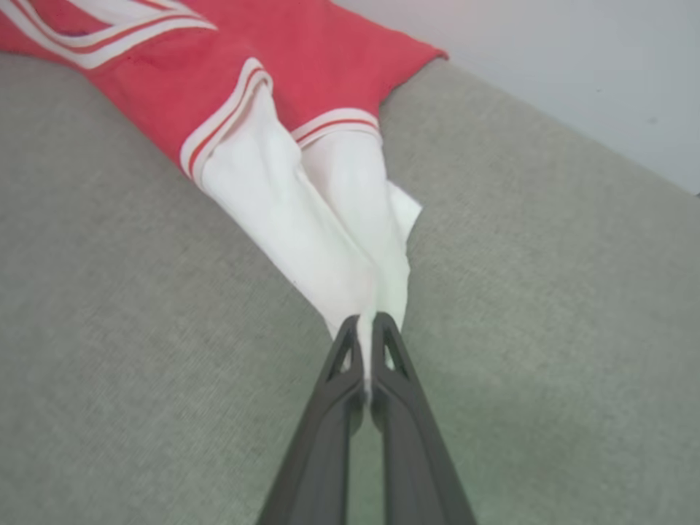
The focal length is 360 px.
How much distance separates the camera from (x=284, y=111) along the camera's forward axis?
199mm

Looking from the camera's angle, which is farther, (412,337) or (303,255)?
(412,337)

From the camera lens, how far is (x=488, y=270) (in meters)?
0.211

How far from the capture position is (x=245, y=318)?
0.177m

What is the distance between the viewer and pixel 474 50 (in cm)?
39.0

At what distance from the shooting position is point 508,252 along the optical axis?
0.220m

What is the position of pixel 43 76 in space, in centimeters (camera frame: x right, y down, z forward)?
(-20.5, -12.4, 23.3)

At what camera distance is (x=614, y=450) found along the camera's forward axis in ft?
0.571

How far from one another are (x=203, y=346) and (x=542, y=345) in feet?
0.576

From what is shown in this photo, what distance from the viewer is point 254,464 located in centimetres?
15.4

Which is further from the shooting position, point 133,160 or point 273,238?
point 133,160

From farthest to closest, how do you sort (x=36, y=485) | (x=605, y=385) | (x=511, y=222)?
(x=511, y=222) → (x=605, y=385) → (x=36, y=485)

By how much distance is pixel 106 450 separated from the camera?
0.151 m

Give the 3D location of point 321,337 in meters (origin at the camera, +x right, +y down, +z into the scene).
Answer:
(-0.014, 0.037, 0.177)

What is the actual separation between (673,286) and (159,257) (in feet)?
1.046

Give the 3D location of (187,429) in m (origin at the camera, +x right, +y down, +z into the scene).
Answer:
(-0.071, 0.073, 0.157)

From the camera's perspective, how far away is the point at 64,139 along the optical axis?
0.211 m

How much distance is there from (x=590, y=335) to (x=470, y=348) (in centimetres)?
7.9

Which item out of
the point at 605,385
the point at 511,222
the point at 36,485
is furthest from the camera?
the point at 511,222

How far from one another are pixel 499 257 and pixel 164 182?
202 mm

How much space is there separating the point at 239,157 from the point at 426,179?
125 mm
